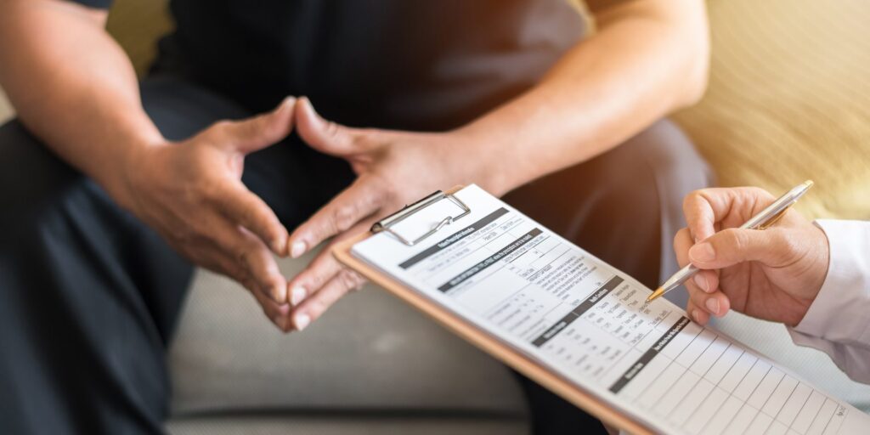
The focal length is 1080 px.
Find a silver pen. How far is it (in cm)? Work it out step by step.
Pixel: (751, 223)
Edges: (646, 300), (811, 182)
Apparent size = √((811 − 646)² + (300 − 182)²) = 203 px
Real size ≈ 14.0 cm
Distance = focal length × real size ÷ apparent size = 1080 × 14.0 ÷ 203 = 74.5 cm
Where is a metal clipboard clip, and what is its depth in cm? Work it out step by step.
Pixel: (417, 208)
Edges: (371, 231), (465, 203)
Apparent size = √((465 − 371)² + (231 − 203)²) = 98 px
Real size ≈ 6.4 cm
Distance = focal length × real size ÷ apparent size = 1080 × 6.4 ÷ 98 = 70.5 cm
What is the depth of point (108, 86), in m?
0.967
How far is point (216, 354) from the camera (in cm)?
101.2
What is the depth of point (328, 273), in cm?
89.0
